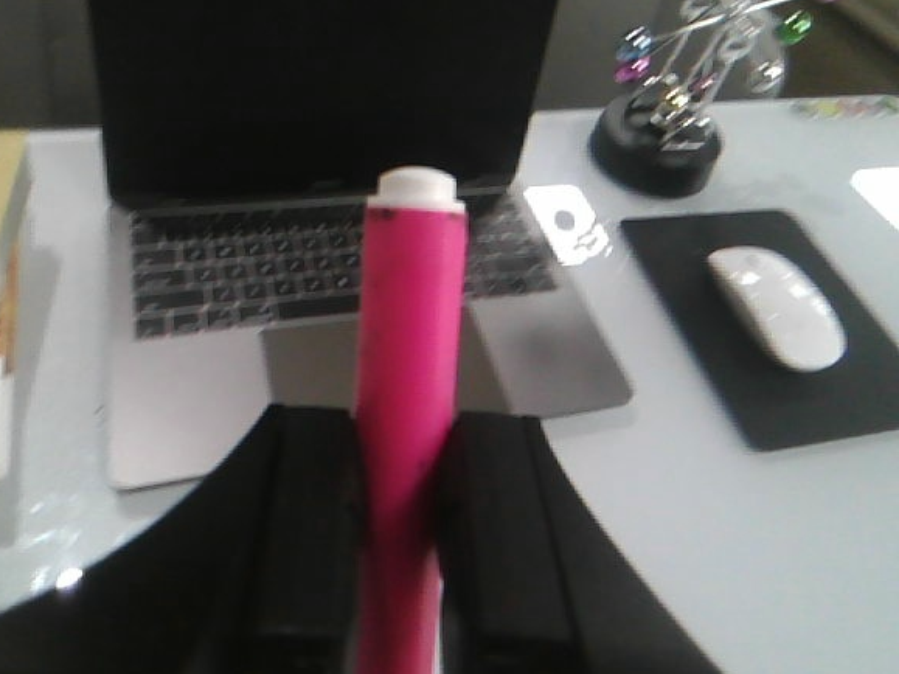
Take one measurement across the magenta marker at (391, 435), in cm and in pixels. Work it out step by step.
True size ≈ 1.2 cm
Edge pixels: (359, 433), (444, 439)
Size in the image = √((444 - 359)² + (439 - 433)²) = 85 px
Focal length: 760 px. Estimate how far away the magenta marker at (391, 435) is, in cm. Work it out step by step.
Depth = focal length · true size / size in the image = 760 · 1.2 / 85 = 10.7 cm
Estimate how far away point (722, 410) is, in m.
0.486
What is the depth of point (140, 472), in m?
0.387
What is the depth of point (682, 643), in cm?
7.2
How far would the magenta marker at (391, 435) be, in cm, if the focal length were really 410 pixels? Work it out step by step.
Depth = focal length · true size / size in the image = 410 · 1.2 / 85 = 5.8 cm
